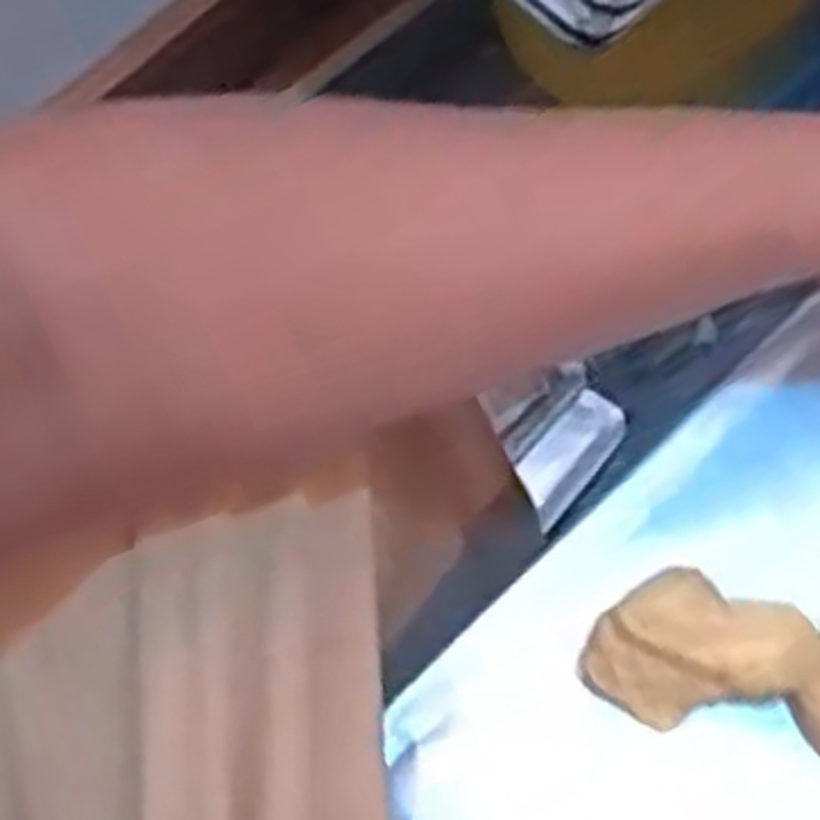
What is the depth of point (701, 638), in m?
0.394
